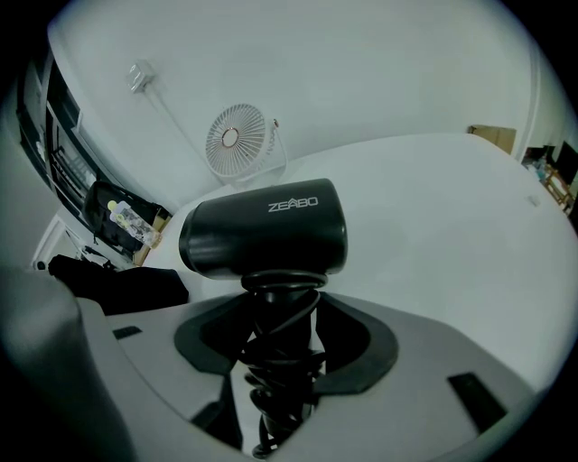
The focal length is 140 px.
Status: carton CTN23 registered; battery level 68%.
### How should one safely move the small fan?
Hold its stand and avoid the grille.

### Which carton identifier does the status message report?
The status message reports carton identifier CTN23.

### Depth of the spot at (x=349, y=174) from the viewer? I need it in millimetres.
216 millimetres

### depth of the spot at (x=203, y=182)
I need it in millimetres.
486 millimetres

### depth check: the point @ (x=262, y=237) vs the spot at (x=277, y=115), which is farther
The spot at (x=277, y=115)

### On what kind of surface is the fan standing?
A smooth white tabletop.

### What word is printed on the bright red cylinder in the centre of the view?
The cylinder is black rather than red, and the word printed on it is ZEABO.

